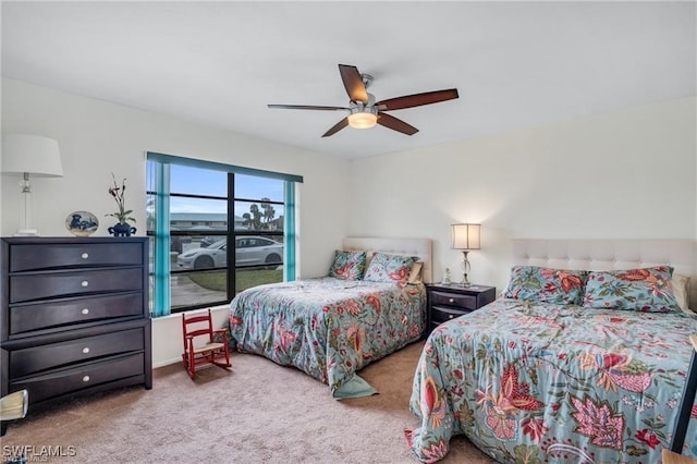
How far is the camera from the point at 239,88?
2764mm

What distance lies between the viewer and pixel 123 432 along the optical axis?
7.28ft

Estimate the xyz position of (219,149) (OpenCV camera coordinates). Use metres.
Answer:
(-1.48, -0.94, 3.87)

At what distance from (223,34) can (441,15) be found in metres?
1.25

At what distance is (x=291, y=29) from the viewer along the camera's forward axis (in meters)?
1.96

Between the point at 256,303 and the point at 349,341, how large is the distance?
118cm

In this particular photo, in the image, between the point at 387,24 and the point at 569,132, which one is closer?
the point at 387,24

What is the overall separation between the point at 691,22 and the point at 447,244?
2.91 m

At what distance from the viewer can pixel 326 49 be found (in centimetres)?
217

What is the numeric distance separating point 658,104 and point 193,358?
4804 mm

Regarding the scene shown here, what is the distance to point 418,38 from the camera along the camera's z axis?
2041 millimetres

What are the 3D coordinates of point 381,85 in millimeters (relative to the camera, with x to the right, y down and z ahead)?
(261, -1149, 2658)

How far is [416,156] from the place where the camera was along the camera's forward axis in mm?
4664

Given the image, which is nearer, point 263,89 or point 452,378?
point 452,378

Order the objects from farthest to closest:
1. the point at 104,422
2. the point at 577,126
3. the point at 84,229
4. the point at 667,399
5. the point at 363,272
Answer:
the point at 363,272, the point at 577,126, the point at 84,229, the point at 104,422, the point at 667,399

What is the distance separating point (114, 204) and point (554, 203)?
14.4ft

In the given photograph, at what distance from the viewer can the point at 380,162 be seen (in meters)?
5.06

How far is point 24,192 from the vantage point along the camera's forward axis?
2621mm

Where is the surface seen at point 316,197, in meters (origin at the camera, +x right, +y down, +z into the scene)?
(-0.47, -0.50, 4.97)

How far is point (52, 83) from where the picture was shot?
2703 millimetres

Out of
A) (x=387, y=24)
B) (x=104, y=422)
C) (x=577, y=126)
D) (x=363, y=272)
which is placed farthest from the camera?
(x=363, y=272)

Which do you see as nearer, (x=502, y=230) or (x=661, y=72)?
(x=661, y=72)

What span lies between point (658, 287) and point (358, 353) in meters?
2.48
